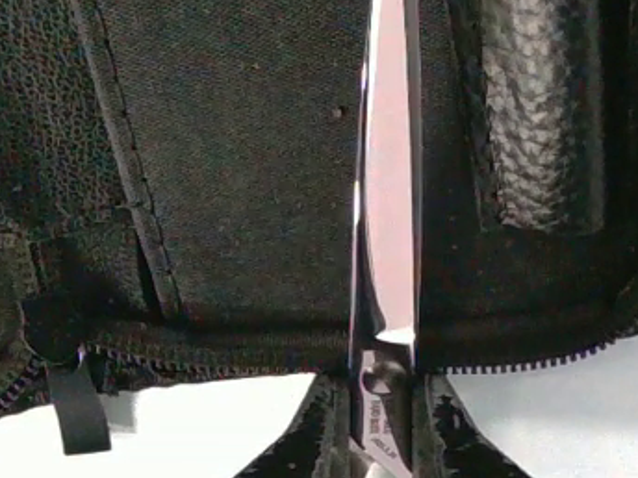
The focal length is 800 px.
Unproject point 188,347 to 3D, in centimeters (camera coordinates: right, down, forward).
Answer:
(-2.1, 1.8, 13.4)

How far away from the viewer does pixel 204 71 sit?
4.67 inches

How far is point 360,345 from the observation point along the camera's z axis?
0.131 m

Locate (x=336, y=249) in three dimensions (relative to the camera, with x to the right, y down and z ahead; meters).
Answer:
(0.003, 0.002, 0.129)

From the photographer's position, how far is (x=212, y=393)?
153mm

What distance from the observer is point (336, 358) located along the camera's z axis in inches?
5.31

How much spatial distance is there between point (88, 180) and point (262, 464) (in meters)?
0.057

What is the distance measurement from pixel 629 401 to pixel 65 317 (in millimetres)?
105

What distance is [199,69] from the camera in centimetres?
11.9

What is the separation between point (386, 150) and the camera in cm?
11.6

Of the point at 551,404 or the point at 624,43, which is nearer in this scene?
the point at 624,43

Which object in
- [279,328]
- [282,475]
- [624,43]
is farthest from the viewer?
[279,328]

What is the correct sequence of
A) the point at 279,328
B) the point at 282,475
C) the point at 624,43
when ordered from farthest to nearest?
1. the point at 279,328
2. the point at 624,43
3. the point at 282,475

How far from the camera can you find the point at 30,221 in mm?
129

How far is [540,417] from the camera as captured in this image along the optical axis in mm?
152

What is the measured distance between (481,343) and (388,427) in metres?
0.022

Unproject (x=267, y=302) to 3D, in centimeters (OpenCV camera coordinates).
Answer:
(-0.8, 1.1, 13.3)

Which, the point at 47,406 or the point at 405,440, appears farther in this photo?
the point at 47,406

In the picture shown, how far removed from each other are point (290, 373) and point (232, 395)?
2.1cm

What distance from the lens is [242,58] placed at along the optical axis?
0.117 m

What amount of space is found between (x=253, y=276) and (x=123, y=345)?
0.080ft

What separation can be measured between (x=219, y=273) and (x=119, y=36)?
0.039 meters
